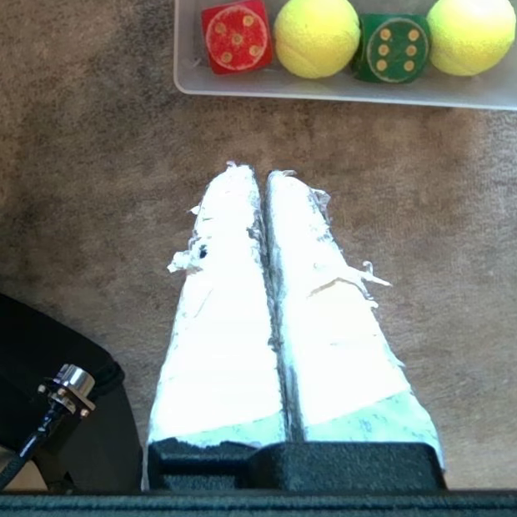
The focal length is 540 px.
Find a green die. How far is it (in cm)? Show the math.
Position in the image: (395, 34)
Opposite edges: (359, 47), (429, 49)
Size in pixels = √((429 − 359)² + (49 − 47)²) = 70 px
True size ≈ 5.2 cm
Distance = focal length × true size / size in pixels = 540 × 5.2 / 70 = 40.1 cm
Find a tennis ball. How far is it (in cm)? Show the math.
Position in the image: (317, 22)
Opposite edges: (273, 34), (359, 34)
Size in pixels = 359 − 273 = 86 px
True size ≈ 6.3 cm
Distance = focal length × true size / size in pixels = 540 × 6.3 / 86 = 39.6 cm
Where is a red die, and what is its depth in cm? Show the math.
Position in the image: (235, 26)
Opposite edges: (231, 4), (245, 70)
Size in pixels = √((245 − 231)² + (70 − 4)²) = 67 px
True size ≈ 4.9 cm
Distance = focal length × true size / size in pixels = 540 × 4.9 / 67 = 39.5 cm
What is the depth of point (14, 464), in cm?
31.5
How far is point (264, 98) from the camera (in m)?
0.464
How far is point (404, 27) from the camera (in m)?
0.392
